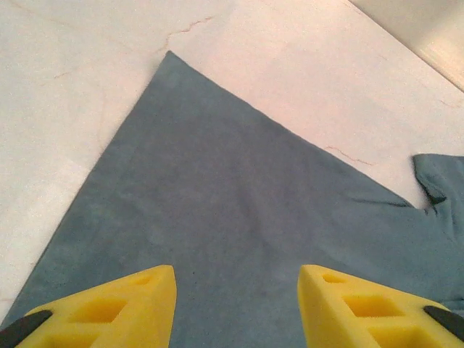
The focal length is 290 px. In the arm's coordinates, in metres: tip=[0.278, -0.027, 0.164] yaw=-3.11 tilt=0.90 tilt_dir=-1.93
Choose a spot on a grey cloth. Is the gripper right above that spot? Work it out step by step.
Grey cloth: pixel (201, 188)
Spot straight below the gripper: (155, 282)
Offset right in the picture ≈ 0.036 m
Offset up in the picture ≈ 0.081 m
Picture right, in the arm's axes = (cos(yaw), sin(yaw)) = (cos(-3.11), sin(-3.11)) = (-1.000, -0.032)
Picture up, in the arm's axes = (-sin(yaw), cos(yaw)) = (0.032, -1.000)
Move = offset right × picture right + offset up × picture up = 0.036 × (-1.000, -0.032) + 0.081 × (0.032, -1.000) = (-0.033, -0.082) m
Target = tip + move = (0.278, -0.027) + (-0.033, -0.082) = (0.245, -0.109) m
Distance to move = √((-0.033)² + (-0.082)²) = 0.088 m
Lined up (within 0.02 m)? 0.088 ≥ 0.02, so no
